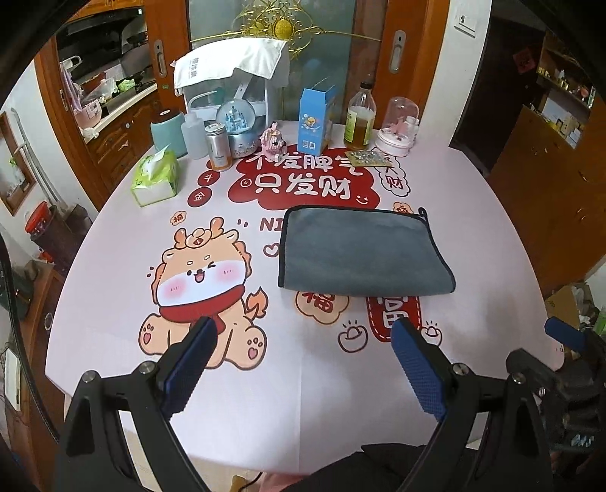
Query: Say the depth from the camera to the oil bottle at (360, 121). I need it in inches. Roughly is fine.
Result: Roughly 20 in.
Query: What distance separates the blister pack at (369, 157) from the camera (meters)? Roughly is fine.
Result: I'd say 0.56 m.
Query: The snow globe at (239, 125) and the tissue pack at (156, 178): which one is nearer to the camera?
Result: The tissue pack is the nearer one.
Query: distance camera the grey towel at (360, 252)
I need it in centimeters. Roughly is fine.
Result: It's about 39 cm away.
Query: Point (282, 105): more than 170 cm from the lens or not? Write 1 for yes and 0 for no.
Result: 0
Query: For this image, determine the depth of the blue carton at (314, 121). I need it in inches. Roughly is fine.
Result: 19 in from the camera.
